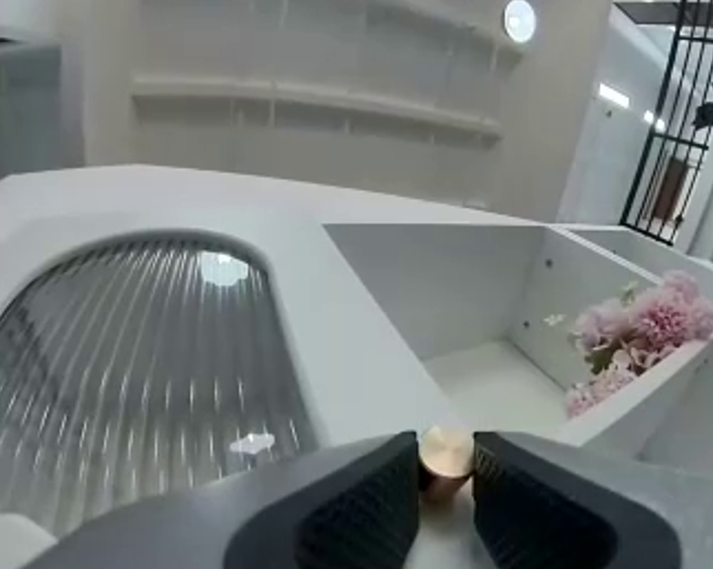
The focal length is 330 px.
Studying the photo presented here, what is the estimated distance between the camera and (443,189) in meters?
4.996

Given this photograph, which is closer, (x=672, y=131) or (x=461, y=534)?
(x=461, y=534)

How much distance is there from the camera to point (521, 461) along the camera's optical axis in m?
0.079

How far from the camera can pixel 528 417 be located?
43.1 centimetres

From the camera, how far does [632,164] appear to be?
411.4 cm

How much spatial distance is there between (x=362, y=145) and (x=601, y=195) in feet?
12.760

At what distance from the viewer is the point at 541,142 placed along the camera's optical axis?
4.399 meters

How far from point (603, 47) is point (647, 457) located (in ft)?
18.645

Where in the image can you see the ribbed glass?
(105, 379)

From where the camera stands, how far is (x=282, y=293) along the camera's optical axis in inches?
8.02

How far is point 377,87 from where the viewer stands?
3968 mm

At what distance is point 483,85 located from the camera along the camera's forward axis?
167.76 inches

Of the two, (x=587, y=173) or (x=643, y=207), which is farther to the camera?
(x=587, y=173)

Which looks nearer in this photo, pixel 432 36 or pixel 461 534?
pixel 461 534

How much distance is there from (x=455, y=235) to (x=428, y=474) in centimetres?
37.0

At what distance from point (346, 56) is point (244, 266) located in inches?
173.31

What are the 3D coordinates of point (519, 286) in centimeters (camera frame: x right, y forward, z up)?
(28.0, 53.4, -0.5)

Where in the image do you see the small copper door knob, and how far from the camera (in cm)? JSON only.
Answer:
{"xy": [446, 454], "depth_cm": 10.7}

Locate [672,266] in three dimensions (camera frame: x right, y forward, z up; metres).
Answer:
(0.623, 0.481, 0.031)
